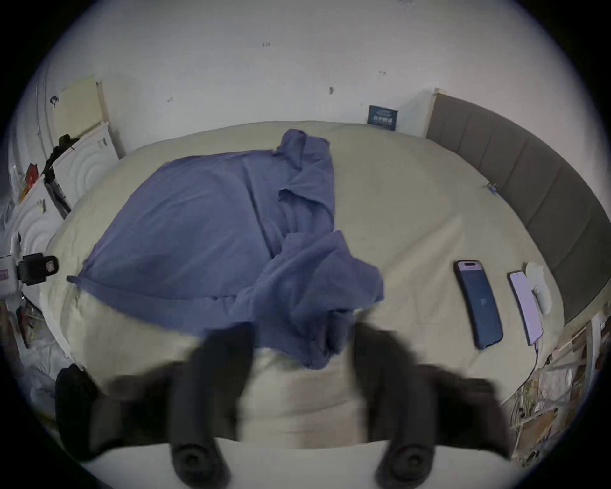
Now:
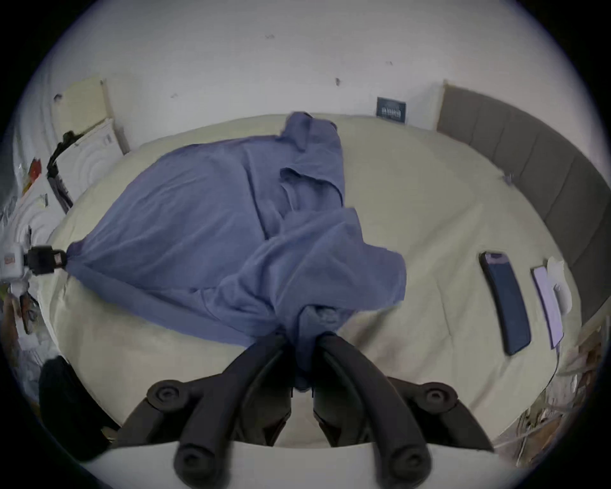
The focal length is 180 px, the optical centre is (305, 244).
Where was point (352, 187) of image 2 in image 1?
[342, 204]
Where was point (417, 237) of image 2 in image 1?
[396, 249]
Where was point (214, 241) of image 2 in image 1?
[228, 255]
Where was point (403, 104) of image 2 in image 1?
[394, 112]
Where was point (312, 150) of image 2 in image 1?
[306, 170]
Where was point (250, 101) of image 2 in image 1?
[245, 108]
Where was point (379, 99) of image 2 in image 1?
[371, 107]
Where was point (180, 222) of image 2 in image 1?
[193, 236]
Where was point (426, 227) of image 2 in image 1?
[406, 239]
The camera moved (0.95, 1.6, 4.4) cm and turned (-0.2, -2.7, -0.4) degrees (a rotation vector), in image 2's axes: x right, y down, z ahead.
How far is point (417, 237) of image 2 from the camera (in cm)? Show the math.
Match in image 1: (396, 249)
Lens distortion: too large to triangulate
Estimated depth ≈ 19.3 cm
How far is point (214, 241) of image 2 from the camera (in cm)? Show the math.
Match in image 1: (228, 255)
Lens distortion: too large to triangulate
Estimated depth ≈ 18.2 cm
